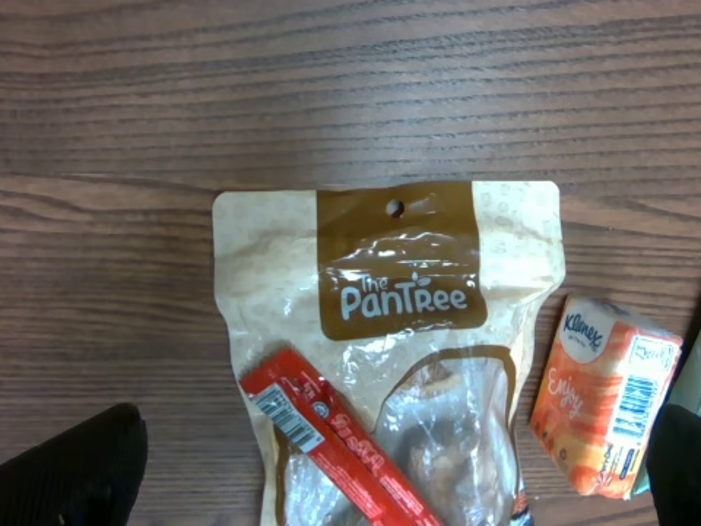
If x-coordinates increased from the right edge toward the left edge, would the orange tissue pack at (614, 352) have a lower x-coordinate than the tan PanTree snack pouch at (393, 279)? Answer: Yes.
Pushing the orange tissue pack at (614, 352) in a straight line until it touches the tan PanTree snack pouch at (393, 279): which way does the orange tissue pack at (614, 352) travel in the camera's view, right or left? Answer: Left.
